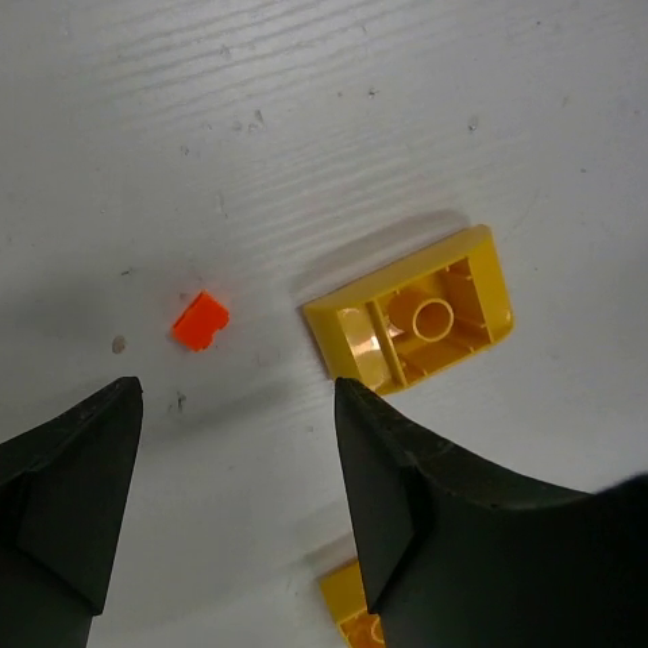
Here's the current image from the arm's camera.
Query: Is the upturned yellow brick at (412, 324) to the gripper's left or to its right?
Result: right
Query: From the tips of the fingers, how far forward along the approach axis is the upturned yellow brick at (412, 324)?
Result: 2.0 centimetres
